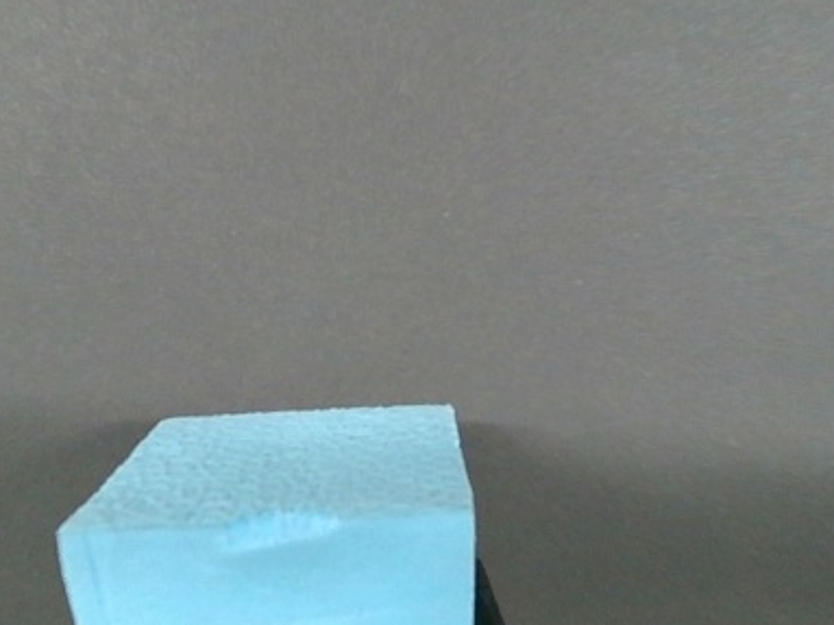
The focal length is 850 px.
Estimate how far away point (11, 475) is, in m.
0.193
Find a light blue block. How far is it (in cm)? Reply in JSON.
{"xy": [268, 571], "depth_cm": 11.7}
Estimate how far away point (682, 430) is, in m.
0.194
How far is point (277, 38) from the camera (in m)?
0.187
